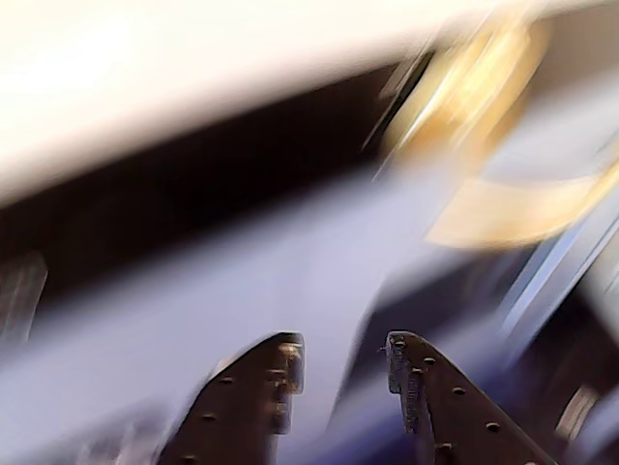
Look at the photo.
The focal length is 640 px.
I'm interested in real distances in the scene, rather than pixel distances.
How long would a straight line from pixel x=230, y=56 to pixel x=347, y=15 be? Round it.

Approx. 4 cm.

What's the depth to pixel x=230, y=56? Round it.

Approx. 20 cm.

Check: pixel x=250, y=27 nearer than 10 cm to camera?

No.

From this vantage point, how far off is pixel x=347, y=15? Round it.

Approx. 22 cm.

